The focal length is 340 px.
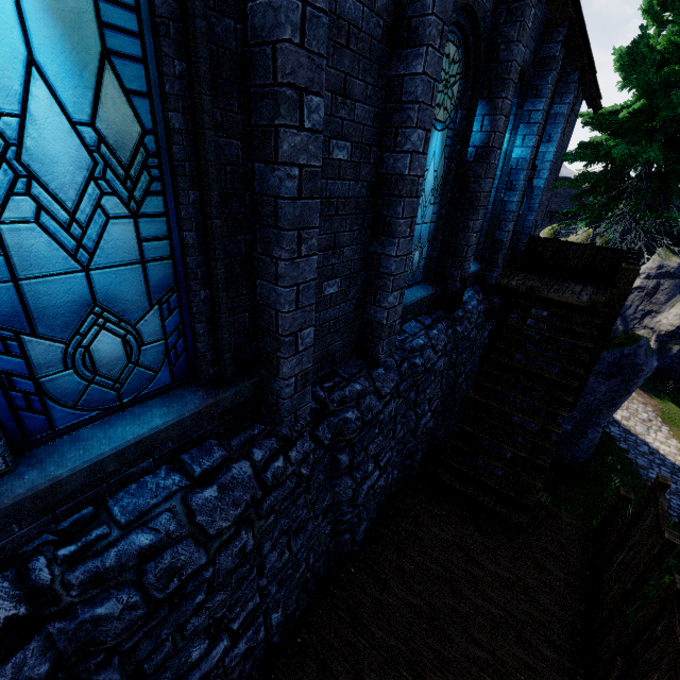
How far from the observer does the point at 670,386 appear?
19422 millimetres

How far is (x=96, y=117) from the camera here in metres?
2.00

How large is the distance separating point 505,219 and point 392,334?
19.4 ft

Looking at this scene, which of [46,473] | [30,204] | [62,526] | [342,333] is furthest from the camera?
[342,333]

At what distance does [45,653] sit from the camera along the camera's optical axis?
2.28 metres

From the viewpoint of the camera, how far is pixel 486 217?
8.54m

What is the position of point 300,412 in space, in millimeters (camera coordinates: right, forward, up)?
(-450, 3840, -822)

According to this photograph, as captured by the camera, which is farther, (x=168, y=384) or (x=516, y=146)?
(x=516, y=146)

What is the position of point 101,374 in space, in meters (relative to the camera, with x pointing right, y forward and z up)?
(-1.75, 2.50, -0.25)

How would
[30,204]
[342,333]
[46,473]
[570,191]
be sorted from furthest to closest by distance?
[570,191] → [342,333] → [46,473] → [30,204]

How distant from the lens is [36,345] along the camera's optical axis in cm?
213

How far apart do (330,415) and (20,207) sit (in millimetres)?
3552

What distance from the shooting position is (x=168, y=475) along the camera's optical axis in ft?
10.1

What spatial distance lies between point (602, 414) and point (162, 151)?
15.9 meters

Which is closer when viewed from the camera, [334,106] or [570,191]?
[334,106]

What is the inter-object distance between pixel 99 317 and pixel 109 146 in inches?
43.3

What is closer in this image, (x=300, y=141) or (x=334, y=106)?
(x=300, y=141)

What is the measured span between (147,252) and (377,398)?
3.69 m

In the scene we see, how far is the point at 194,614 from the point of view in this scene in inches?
122

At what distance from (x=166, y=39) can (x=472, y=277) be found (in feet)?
25.7

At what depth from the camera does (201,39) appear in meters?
2.13

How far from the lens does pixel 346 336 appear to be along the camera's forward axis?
4949 mm

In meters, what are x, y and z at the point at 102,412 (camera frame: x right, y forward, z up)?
(-1.81, 2.59, -0.55)
